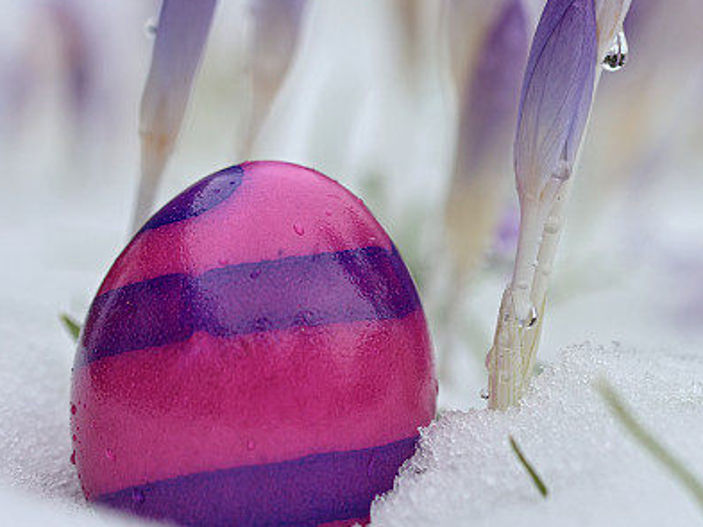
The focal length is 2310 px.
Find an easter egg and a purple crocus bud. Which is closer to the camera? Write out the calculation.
Easter egg: pixel (253, 363), depth: about 27.9 cm
Purple crocus bud: pixel (185, 22), depth: about 32.2 cm
Compare the depths: 27.9 < 32.2
Closer to the camera: easter egg
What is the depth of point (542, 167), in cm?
29.2
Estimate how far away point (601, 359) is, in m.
0.30
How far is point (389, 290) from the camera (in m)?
0.29
